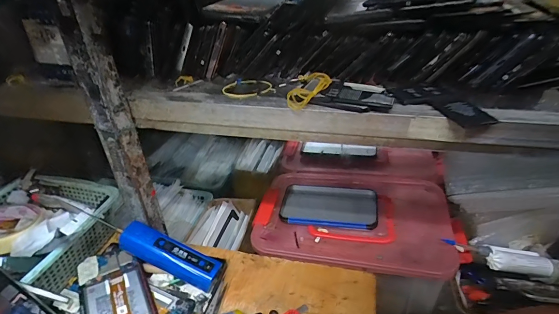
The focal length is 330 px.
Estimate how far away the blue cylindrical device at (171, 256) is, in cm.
42.9
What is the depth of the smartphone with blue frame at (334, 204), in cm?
59.0
